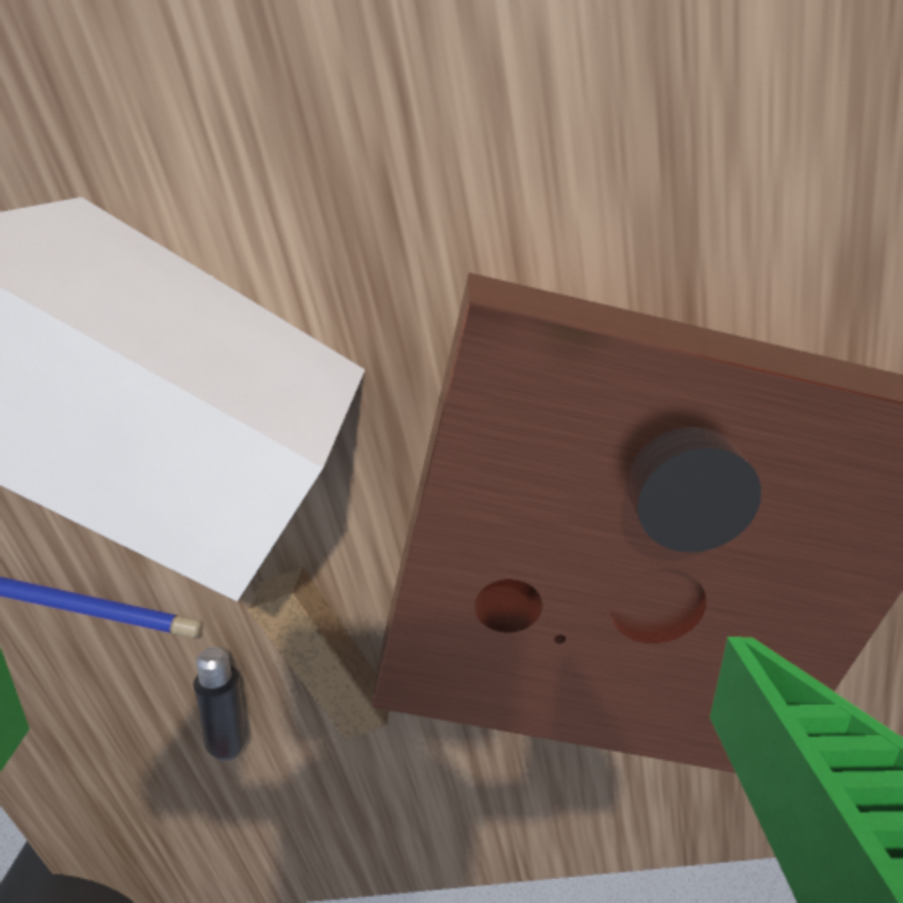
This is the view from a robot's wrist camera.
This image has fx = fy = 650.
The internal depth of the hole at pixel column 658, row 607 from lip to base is 0.005 metres.
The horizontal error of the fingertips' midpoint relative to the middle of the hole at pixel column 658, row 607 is 0.100 metres.
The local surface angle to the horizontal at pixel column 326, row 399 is 90 deg.
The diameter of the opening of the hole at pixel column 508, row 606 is 0.022 metres.
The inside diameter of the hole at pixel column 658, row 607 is 0.031 metres.
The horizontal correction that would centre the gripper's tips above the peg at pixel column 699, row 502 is 0.079 metres.
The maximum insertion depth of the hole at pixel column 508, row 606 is 0.017 metres.
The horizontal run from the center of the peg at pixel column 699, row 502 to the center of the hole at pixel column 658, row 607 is 0.047 metres.
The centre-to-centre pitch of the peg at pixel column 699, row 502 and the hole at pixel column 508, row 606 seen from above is 0.069 metres.
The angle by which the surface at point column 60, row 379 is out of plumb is 90 deg.
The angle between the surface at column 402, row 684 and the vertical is 90 deg.
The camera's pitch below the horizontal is 63 deg.
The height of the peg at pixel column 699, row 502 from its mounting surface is 0.013 metres.
